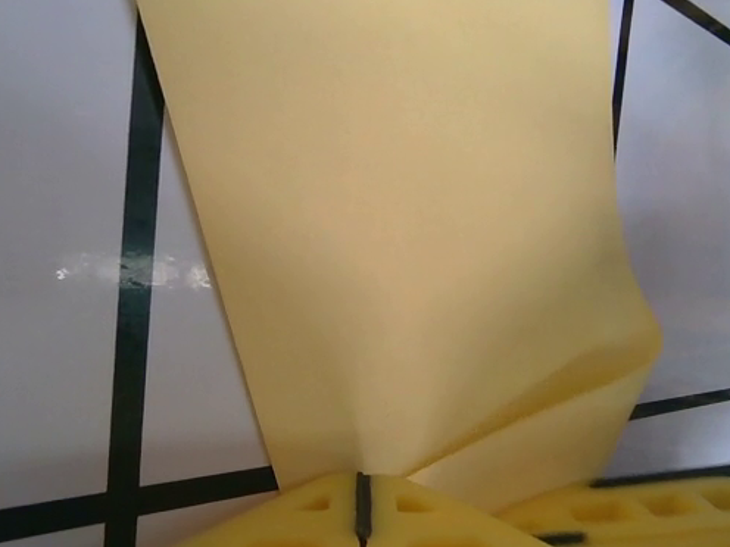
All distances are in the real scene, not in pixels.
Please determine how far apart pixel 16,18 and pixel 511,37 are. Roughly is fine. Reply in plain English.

The Euclidean distance from pixel 16,18 to pixel 511,37 measures 80mm.

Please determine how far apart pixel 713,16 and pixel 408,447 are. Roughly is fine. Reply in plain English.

The Euclidean distance from pixel 713,16 to pixel 408,447 measures 136mm.

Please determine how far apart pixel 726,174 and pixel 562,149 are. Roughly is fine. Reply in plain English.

The Euclidean distance from pixel 726,174 to pixel 562,149 measures 77mm.

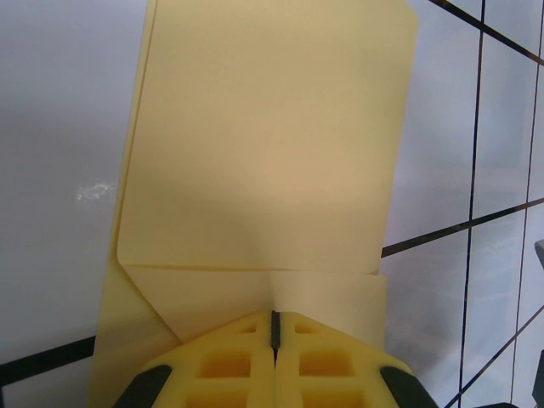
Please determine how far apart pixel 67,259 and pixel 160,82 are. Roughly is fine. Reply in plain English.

The Euclidean distance from pixel 67,259 to pixel 160,82 measures 40mm.

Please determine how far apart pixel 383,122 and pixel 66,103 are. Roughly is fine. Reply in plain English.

The Euclidean distance from pixel 383,122 to pixel 66,103 measures 100mm.

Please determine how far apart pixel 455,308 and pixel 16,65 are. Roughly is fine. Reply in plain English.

The Euclidean distance from pixel 455,308 to pixel 16,65 measures 201mm.

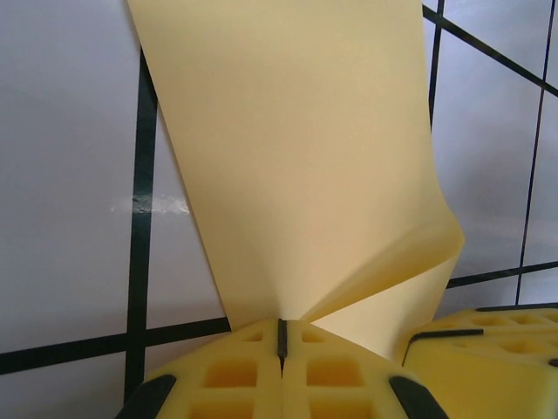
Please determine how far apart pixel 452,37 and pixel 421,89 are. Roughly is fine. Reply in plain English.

The Euclidean distance from pixel 452,37 to pixel 421,89 measures 29mm.

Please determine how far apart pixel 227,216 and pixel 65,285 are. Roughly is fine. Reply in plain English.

The Euclidean distance from pixel 227,216 to pixel 65,285 measures 36mm.

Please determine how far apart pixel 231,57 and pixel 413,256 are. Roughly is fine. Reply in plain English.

The Euclidean distance from pixel 231,57 to pixel 413,256 measures 93mm.

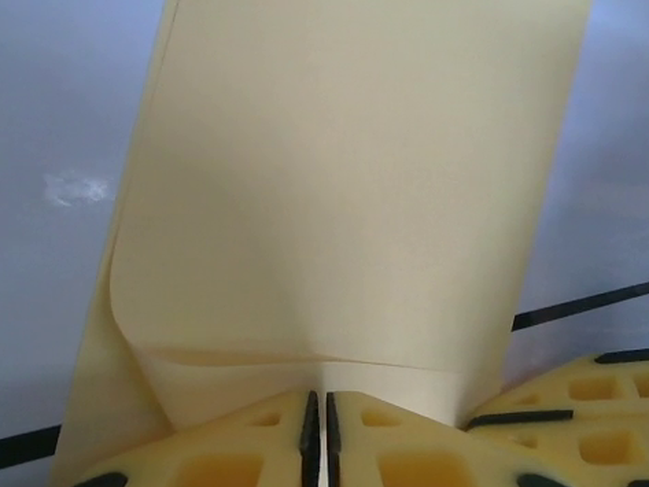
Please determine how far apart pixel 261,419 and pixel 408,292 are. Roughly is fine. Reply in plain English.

The Euclidean distance from pixel 261,419 to pixel 408,292 measures 40mm.

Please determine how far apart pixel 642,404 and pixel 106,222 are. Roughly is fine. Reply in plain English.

The Euclidean distance from pixel 642,404 to pixel 106,222 measures 109mm.

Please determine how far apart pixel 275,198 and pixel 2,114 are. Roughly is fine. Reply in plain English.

The Euclidean distance from pixel 275,198 to pixel 2,114 measures 39mm.

